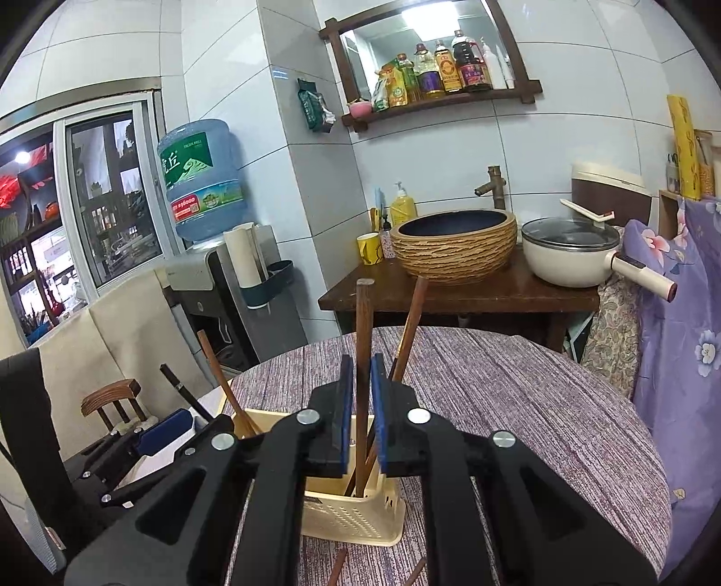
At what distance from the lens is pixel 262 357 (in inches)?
33.79

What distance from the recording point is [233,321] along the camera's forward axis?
76.3cm

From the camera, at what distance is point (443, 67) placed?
0.682 m

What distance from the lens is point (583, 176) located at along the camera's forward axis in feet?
1.871

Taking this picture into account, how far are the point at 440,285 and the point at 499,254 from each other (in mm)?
185

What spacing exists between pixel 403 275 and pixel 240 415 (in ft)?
2.345

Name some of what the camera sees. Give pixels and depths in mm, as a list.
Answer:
- basket (351,514): 149 mm
- upright wooden chopstick (362,325): 134 mm

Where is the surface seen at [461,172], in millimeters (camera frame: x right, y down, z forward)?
(379, -444, 913)

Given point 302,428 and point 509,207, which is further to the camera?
point 509,207

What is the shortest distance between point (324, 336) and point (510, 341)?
2.321ft

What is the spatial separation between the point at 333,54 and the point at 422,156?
61.8cm

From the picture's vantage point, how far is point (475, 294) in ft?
2.118

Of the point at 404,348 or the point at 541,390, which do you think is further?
the point at 541,390

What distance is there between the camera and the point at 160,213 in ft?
2.738

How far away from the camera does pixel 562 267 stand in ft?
1.633

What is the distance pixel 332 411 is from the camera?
84mm

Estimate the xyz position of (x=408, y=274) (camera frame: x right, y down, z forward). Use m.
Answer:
(0.155, -0.054, 0.864)

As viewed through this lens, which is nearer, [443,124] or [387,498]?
[387,498]
